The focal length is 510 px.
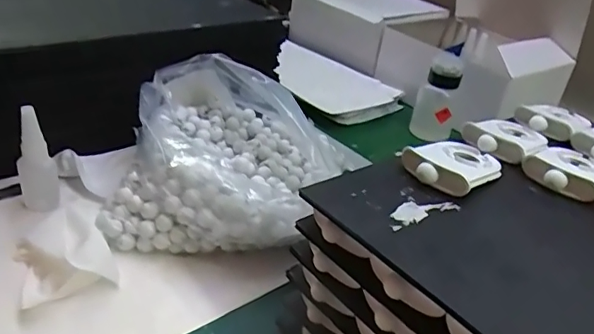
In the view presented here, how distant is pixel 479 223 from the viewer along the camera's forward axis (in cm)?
34.8

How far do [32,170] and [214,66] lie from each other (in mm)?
219

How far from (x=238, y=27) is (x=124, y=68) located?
16.3 centimetres

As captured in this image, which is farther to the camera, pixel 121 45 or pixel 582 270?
pixel 121 45

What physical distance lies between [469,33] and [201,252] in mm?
707

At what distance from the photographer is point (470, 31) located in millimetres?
949

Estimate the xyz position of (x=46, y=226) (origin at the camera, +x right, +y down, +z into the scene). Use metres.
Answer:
(-0.227, 0.053, 0.463)

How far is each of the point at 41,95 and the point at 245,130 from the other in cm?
21.3

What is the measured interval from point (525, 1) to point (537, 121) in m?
0.468

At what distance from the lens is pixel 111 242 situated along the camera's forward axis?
0.455 metres

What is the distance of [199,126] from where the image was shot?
1.891 feet

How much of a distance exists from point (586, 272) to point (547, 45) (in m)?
0.591

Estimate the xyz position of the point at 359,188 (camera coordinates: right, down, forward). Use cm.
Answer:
(4.5, 1.6, 36.9)

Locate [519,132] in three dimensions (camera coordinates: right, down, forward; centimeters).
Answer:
(20.4, -3.1, 46.9)

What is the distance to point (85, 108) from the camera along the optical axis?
1.773ft

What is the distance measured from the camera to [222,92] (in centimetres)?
58.6

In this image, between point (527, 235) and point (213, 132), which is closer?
point (527, 235)

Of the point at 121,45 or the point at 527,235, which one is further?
the point at 121,45

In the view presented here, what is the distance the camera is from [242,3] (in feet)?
2.414

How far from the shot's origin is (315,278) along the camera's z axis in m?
0.375

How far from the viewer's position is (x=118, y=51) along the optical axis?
0.513 metres

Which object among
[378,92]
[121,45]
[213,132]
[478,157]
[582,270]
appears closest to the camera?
[582,270]

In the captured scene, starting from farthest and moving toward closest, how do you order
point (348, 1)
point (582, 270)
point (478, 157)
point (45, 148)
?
point (348, 1) > point (45, 148) > point (478, 157) > point (582, 270)
